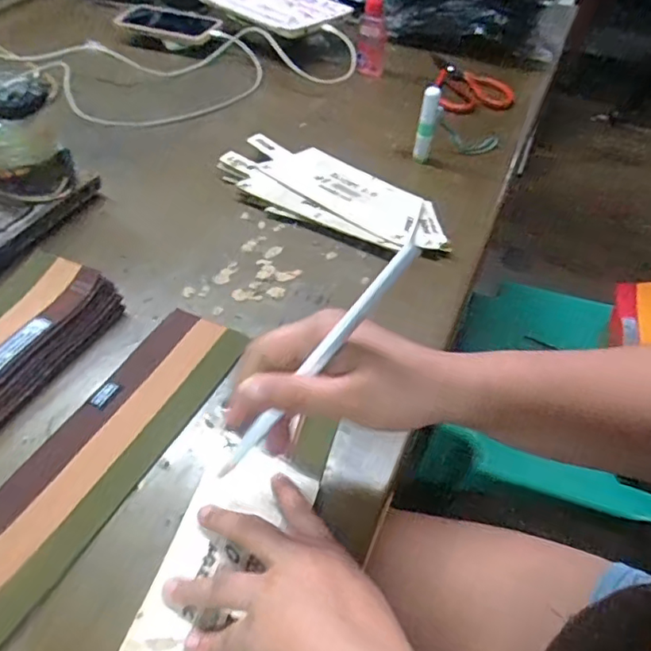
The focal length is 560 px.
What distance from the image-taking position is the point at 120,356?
461 millimetres

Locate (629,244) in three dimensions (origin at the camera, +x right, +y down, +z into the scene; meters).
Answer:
(0.918, -0.244, 1.703)

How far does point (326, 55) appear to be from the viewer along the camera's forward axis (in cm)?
88.5

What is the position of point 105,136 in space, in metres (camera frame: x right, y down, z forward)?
(-0.275, -0.236, 0.702)

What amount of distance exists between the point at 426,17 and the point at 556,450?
31.30 inches

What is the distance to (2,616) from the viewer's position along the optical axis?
0.32m

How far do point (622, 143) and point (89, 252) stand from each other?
2331mm

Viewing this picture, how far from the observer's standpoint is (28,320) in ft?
1.46

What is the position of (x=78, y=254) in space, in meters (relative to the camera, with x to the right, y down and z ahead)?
(-0.236, -0.068, 0.537)

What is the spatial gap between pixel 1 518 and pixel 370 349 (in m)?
0.27

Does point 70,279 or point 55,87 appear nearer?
point 70,279

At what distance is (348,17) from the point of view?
32.71 inches

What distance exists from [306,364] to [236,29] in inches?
30.73

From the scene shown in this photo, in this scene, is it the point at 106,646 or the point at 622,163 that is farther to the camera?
the point at 622,163

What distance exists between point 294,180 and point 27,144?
0.863 ft

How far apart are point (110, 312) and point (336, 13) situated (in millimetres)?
631

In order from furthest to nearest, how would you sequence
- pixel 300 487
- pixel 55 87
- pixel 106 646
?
pixel 55 87
pixel 300 487
pixel 106 646

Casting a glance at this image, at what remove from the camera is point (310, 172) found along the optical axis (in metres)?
0.63

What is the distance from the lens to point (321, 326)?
28.7 cm

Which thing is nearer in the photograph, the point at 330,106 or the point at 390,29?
the point at 330,106

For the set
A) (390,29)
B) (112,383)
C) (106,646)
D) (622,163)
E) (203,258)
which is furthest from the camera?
(622,163)

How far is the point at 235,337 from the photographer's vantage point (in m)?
0.47

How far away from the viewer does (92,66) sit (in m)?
0.81
